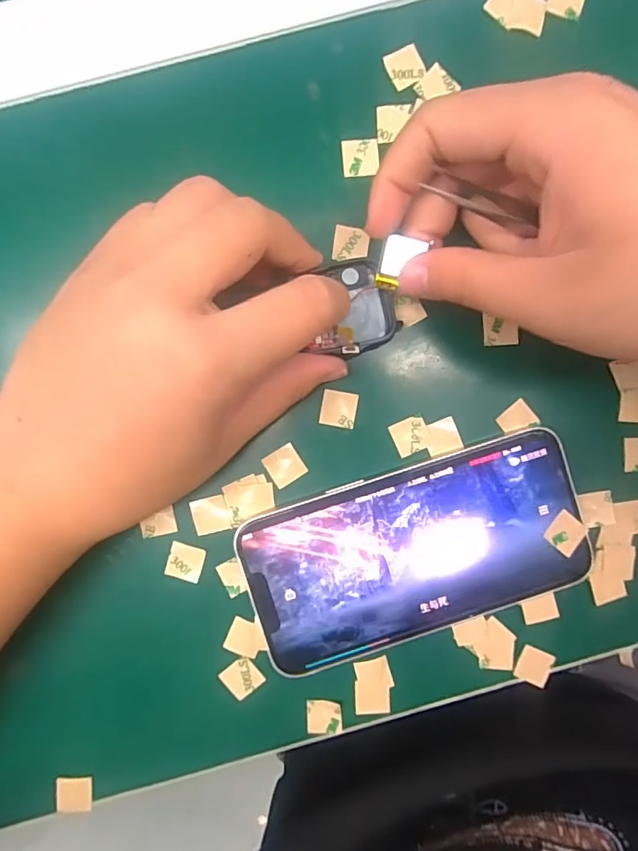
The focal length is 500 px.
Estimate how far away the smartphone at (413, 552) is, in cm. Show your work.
Edges: (252, 604), (575, 497)
Real span across the line of sight: about 14.5 cm
Span in pixels = sqrt((575 - 252)^2 + (604 - 497)^2) = 340 px
Depth = focal length * real span / span in pixels = 500 * 14.5 / 340 = 21.3 cm
